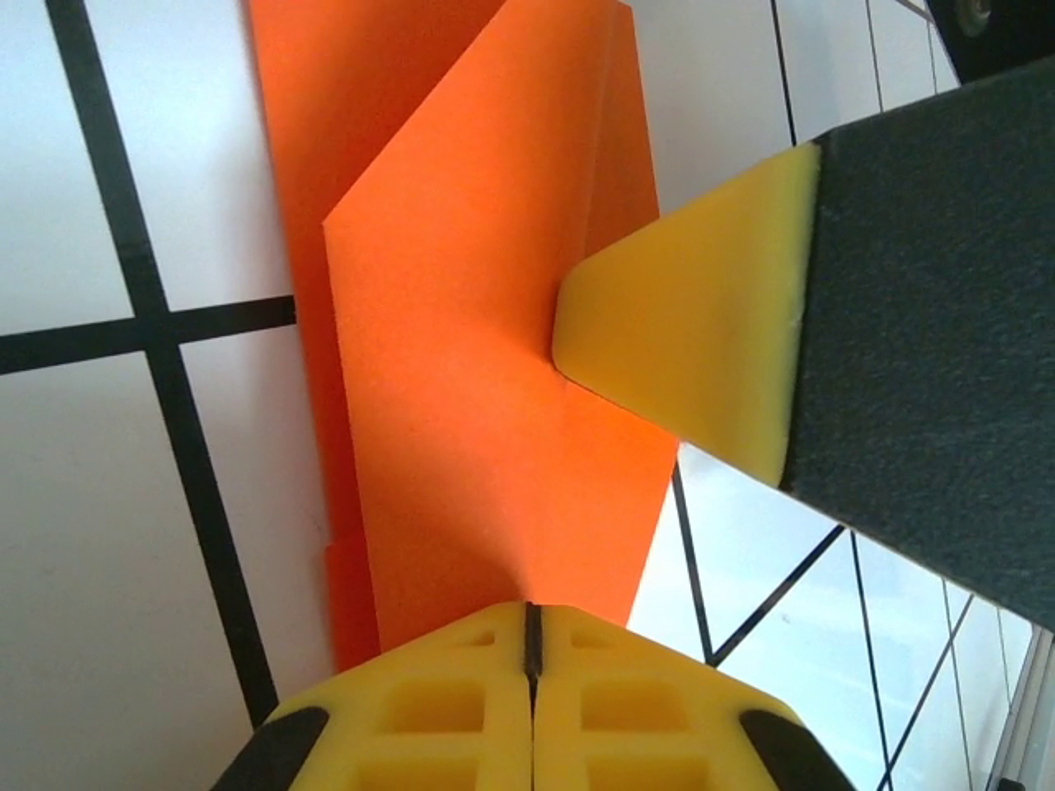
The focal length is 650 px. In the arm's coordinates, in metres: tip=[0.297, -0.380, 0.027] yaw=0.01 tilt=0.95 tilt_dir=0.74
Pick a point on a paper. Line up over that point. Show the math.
Paper: pixel (478, 363)
Spot straight below the gripper: (455, 617)
Gap right in the image ≈ -0.010 m, after correcting for the viewing angle (in raw pixels, the point is right of the landing spot)
Gap up in the image ≈ 0.038 m
Image right, in the arm's axes = (cos(yaw), sin(yaw)) = (cos(0.01), sin(0.01)) = (1.000, 0.010)
Image up, in the arm's axes = (-sin(yaw), cos(yaw)) = (-0.010, 1.000)
Move = gap right × image right + gap up × image up = -0.010 × (1.000, 0.010) + 0.038 × (-0.010, 1.000) = (-0.010, 0.038) m
Target = tip + move = (0.297, -0.380) + (-0.010, 0.038) = (0.287, -0.342) m
Length of the move = √((-0.010)² + 0.038²) = 0.039 m
Lined up before the move (within 0.02 m)? 0.039 ≥ 0.02, so no
